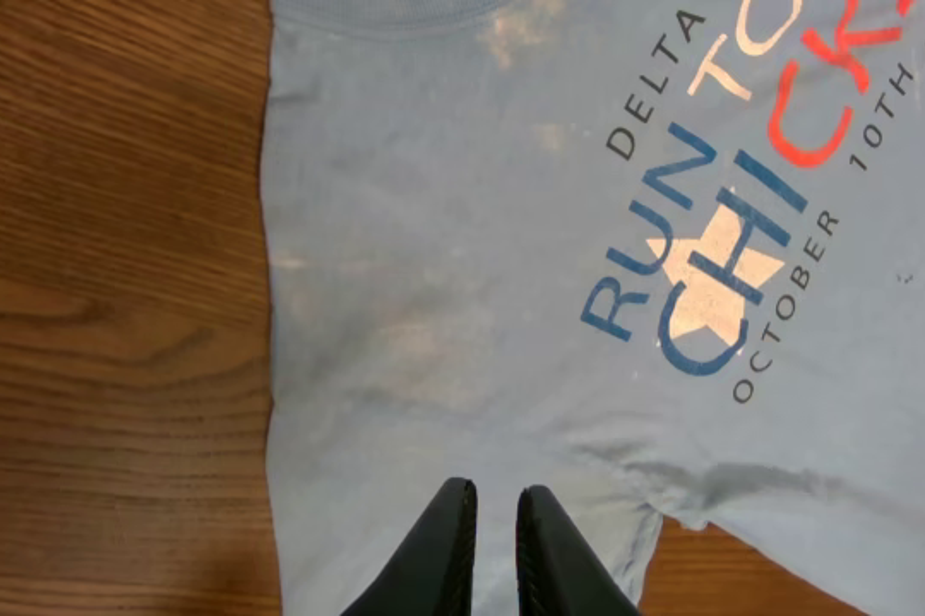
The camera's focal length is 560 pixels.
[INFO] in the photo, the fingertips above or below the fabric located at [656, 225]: below
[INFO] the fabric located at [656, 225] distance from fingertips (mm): 212
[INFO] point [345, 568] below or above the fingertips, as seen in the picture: below
